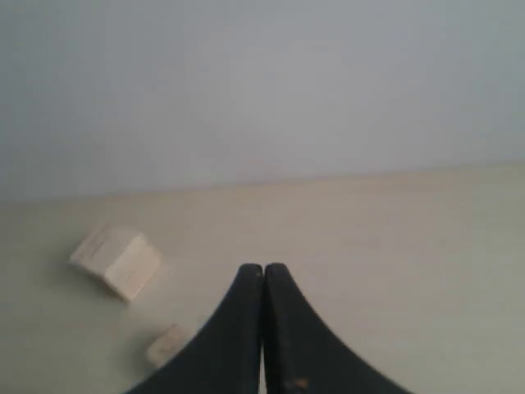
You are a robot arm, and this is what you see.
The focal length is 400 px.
Operator: Quick one: is the bigger cube at (x=117, y=261) under 2 inches wide? (yes/no)
Robot: no
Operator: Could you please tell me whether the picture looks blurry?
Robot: Yes, the picture looks quite blurry.
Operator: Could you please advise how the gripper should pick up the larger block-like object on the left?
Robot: Line the jaws up with two opposite sides of the block, close them gently, and lift it straight up.
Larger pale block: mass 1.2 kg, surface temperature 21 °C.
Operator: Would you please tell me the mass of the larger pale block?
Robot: The mass of the larger pale block is given as 1.2 kg.
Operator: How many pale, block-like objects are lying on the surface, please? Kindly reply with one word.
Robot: Two
